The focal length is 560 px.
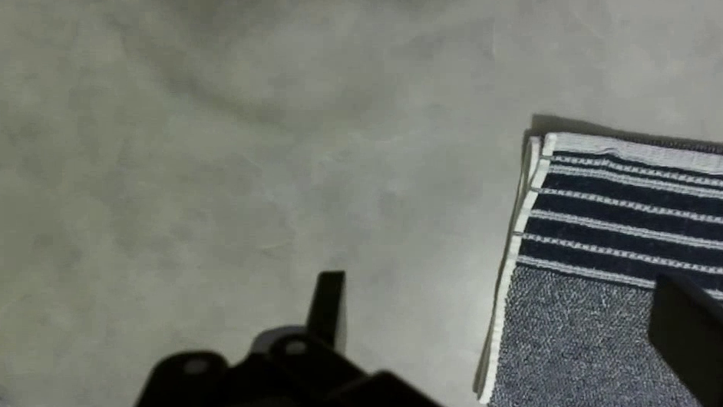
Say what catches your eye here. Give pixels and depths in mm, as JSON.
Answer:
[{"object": "towel", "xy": [580, 341], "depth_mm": 446}]

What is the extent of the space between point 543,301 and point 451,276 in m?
0.08

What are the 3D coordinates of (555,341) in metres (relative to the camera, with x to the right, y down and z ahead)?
(0.159, 0.113, 0.449)

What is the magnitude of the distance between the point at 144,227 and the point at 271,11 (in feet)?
0.72

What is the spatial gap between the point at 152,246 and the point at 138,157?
0.08 metres

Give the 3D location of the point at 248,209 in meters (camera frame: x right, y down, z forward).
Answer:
(-0.098, 0.005, 0.500)

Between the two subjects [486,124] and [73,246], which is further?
[73,246]

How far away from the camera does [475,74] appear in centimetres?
45.1

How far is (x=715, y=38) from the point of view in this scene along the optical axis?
0.42 m

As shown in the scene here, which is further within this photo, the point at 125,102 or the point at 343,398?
the point at 125,102

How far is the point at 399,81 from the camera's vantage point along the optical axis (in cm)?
46.3

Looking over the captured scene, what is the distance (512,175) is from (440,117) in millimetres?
75

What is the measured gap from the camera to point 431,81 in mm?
458

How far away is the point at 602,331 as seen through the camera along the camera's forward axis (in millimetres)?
442

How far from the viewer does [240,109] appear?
491mm

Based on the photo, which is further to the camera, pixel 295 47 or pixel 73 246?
pixel 73 246

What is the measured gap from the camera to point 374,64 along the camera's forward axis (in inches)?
18.32

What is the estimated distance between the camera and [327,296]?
0.14m
